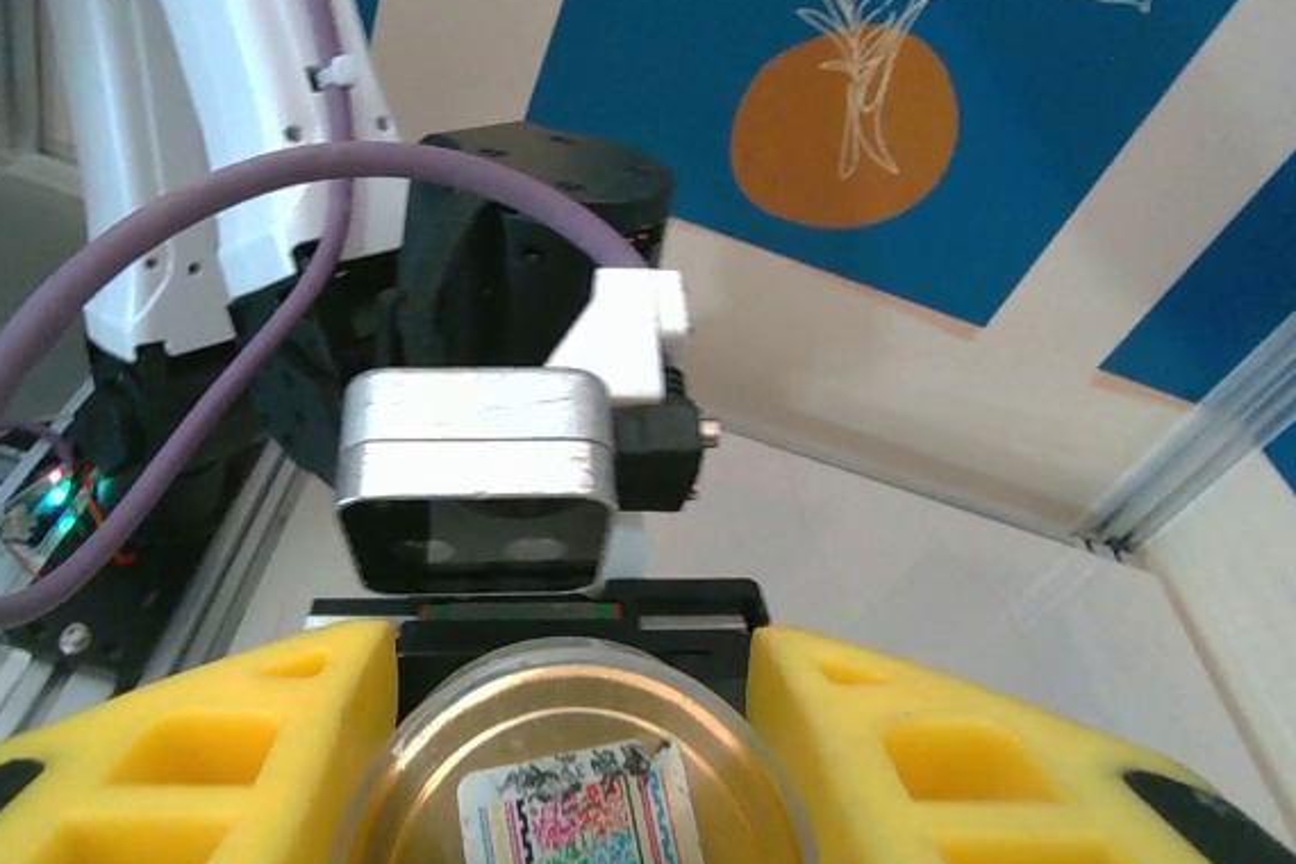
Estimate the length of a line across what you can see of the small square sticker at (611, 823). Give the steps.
True size ≈ 2.0 cm
Endpoints: (464, 845), (691, 812)
Size in the image = √((691 - 464)² + (845 - 812)²) = 229 px
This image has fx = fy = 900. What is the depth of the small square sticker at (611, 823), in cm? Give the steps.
Depth = focal length · true size / size in the image = 900 · 2.0 / 229 = 7.9 cm
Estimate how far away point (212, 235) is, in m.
0.392
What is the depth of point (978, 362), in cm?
76.1
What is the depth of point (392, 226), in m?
0.277
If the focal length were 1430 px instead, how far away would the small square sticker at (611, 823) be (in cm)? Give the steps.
Depth = focal length · true size / size in the image = 1430 · 2.0 / 229 = 12.5 cm
